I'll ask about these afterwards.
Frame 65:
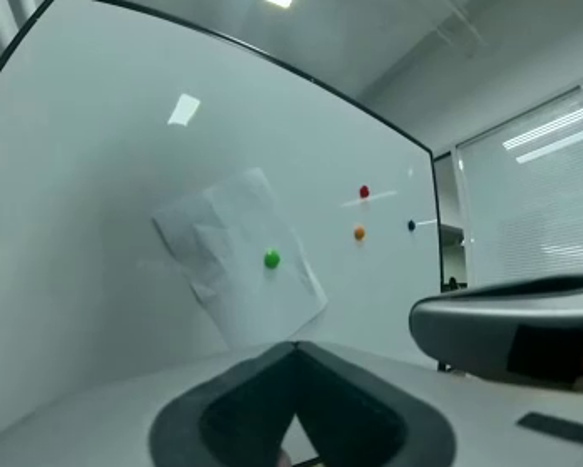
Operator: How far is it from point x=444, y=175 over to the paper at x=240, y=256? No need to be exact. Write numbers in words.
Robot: Two thousand three hundred eight millimetres
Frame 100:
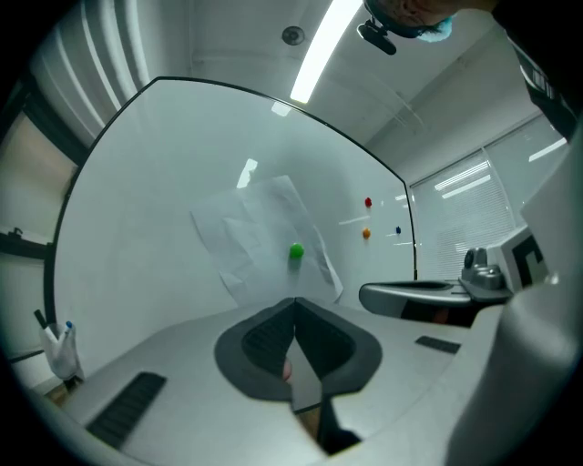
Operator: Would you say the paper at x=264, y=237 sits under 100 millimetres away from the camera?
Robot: No
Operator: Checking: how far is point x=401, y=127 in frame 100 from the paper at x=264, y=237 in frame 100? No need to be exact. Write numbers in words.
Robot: Two thousand seven hundred thirty millimetres
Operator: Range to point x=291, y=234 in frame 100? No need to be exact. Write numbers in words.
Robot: Two hundred seventy-three millimetres
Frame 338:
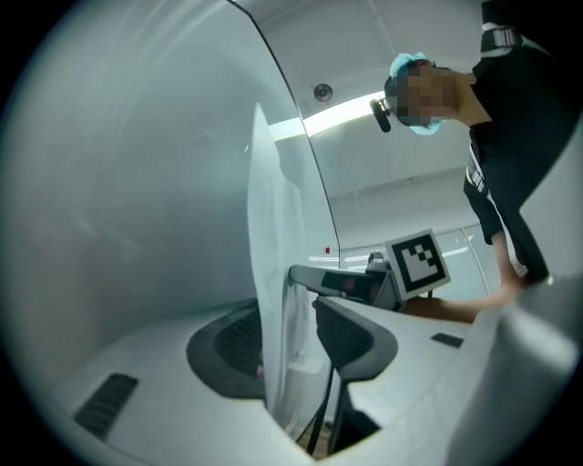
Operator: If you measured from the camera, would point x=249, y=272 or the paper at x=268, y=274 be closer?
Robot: Point x=249, y=272
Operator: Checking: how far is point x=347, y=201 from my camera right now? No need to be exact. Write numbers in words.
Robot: Two thousand five hundred twenty-one millimetres
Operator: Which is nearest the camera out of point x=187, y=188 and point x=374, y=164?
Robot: Point x=187, y=188
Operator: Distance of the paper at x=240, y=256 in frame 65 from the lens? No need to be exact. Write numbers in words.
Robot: Four hundred seventeen millimetres
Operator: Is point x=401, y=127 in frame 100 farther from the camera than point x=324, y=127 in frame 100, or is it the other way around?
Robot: Point x=401, y=127 in frame 100
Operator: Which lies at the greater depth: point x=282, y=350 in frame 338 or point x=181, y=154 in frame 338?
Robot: Point x=282, y=350 in frame 338
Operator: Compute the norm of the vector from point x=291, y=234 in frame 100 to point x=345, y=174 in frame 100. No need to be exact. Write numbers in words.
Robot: Two hundred seventy millimetres
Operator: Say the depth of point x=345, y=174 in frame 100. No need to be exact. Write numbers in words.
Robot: Three hundred ninety millimetres
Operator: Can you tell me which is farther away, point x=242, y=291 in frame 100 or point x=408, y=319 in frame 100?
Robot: Point x=242, y=291 in frame 100
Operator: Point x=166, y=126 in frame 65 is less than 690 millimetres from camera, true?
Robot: Yes
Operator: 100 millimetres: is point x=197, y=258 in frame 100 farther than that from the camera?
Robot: Yes
